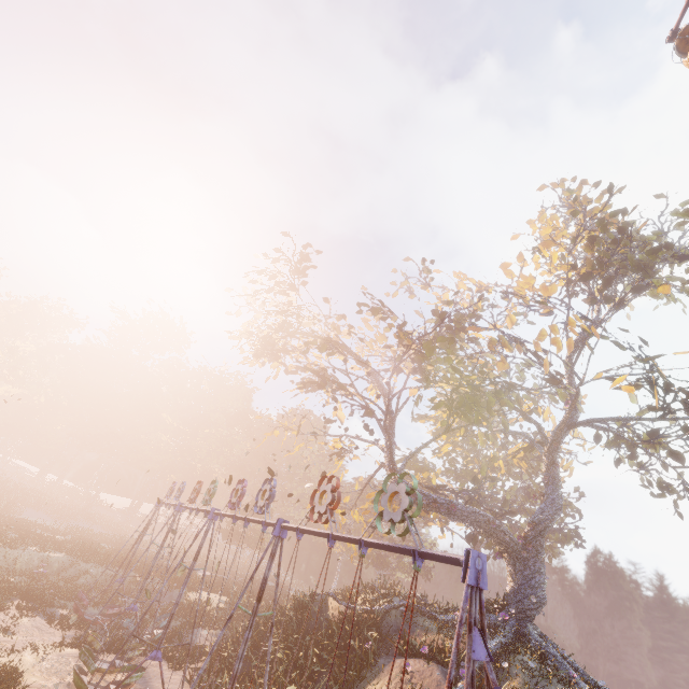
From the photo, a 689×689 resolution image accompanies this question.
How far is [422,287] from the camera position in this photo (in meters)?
24.6

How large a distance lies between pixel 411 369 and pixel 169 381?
66.9 meters

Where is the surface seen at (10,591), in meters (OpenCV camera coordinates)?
(-17.51, 12.94, 18.05)

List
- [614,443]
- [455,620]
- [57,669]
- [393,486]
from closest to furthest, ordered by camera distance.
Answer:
[393,486] → [57,669] → [455,620] → [614,443]

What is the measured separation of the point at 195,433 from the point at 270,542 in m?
67.8

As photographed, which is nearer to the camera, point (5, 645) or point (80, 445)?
point (5, 645)

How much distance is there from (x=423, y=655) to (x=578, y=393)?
45.9ft

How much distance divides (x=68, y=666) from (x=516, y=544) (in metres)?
20.9

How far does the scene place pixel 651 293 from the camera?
949 inches

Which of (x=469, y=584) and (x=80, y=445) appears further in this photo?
(x=80, y=445)

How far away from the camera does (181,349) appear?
78.6 metres

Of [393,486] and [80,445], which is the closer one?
[393,486]

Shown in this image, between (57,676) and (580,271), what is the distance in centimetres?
3574

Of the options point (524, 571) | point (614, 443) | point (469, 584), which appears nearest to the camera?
point (469, 584)

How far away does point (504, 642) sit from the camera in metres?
15.5

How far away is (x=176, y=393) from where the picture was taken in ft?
242

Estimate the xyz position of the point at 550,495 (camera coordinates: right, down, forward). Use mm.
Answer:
(11670, 8562, 19500)

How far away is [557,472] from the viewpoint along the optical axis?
20359mm

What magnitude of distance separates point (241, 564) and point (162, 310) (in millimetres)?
53513

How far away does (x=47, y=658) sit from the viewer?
13109 millimetres

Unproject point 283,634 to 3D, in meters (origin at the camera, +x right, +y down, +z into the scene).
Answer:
(-2.82, 13.46, 15.98)

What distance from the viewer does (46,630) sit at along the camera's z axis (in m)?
16.1

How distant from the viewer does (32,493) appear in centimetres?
5425
